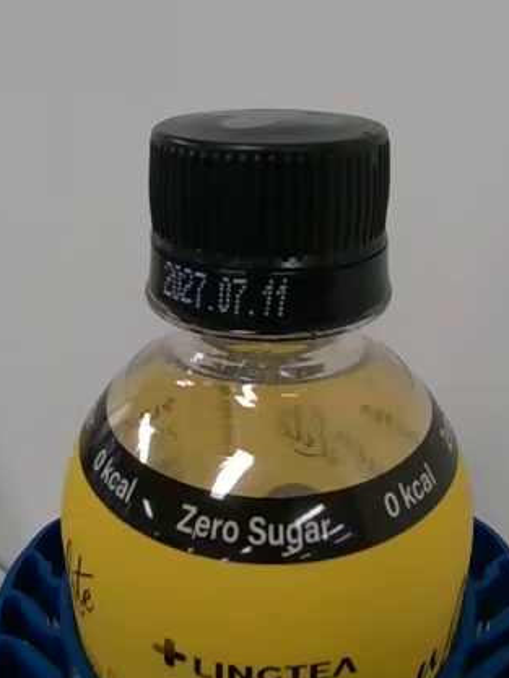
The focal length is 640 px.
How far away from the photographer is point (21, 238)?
43.4 centimetres

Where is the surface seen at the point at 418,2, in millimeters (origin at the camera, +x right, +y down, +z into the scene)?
(57, -118, 217)

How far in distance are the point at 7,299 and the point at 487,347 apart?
36.2cm

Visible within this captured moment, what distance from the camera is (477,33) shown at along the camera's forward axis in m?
0.208

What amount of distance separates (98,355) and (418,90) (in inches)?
10.99

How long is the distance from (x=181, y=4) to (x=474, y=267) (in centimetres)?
17.5

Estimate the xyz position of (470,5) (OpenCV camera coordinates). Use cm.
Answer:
(7.2, -11.1, 20.6)

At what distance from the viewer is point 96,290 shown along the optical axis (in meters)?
0.403

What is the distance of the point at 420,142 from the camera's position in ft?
0.774

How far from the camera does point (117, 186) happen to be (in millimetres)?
354

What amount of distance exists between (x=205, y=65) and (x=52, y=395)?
29.7 centimetres

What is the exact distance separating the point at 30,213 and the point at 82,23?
0.138 meters

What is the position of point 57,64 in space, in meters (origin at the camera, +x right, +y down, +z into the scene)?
(-0.109, -0.152, 0.344)

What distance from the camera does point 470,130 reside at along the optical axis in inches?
8.72

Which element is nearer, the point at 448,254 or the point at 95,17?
the point at 448,254

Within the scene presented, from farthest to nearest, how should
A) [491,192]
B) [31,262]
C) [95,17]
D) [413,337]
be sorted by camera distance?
[31,262] > [95,17] > [413,337] > [491,192]

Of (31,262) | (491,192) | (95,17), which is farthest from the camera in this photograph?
(31,262)

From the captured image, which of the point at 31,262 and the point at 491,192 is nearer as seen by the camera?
the point at 491,192

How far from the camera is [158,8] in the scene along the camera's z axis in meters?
0.289

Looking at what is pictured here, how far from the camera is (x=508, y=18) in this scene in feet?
0.656

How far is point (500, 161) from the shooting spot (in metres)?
0.219

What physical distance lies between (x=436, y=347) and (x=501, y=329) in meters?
0.029
